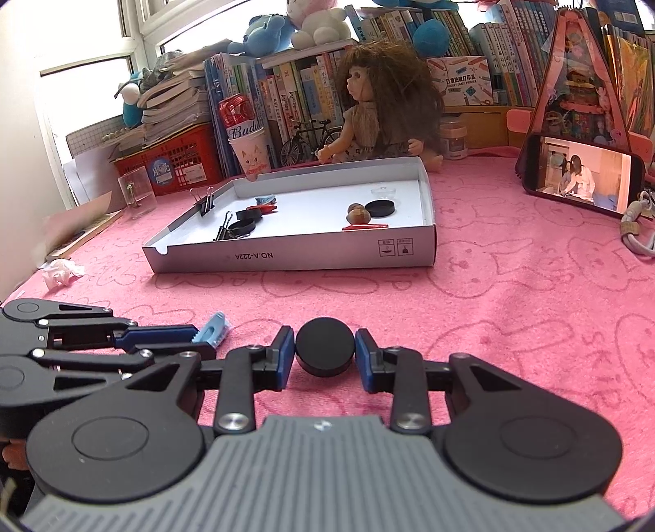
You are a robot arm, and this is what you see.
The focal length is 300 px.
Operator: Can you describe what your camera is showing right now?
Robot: A black gripper holds a round black object over a pink-covered surface, with a shallow box of small items ahead and a doll, books and stuffed toys behind it.
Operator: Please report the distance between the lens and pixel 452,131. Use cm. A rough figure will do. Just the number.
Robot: 45
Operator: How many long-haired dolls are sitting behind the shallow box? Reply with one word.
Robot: One
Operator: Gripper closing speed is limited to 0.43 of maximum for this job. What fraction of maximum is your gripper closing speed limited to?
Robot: My gripper closing speed is limited to 0.43 of maximum.
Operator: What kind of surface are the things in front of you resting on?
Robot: They are on a surface covered with a pink cloth that has a faint outlined pattern.
